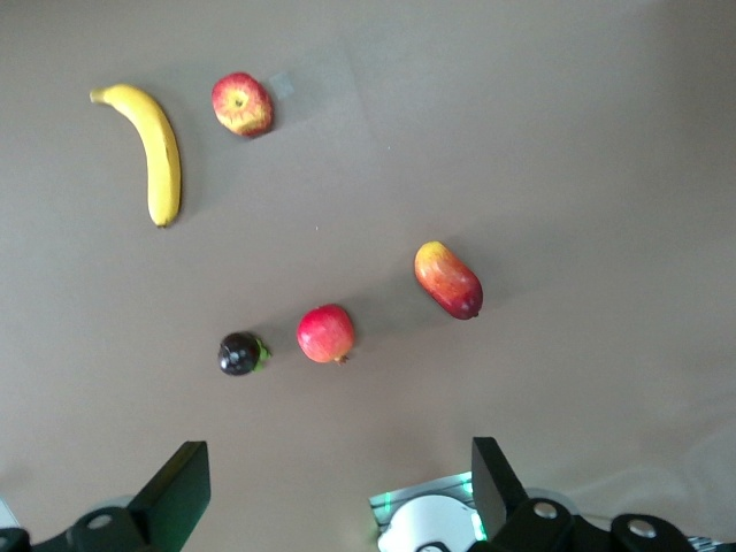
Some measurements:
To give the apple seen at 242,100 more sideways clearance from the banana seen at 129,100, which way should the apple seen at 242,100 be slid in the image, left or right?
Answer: Right
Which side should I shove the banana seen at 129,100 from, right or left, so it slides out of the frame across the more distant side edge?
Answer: Left
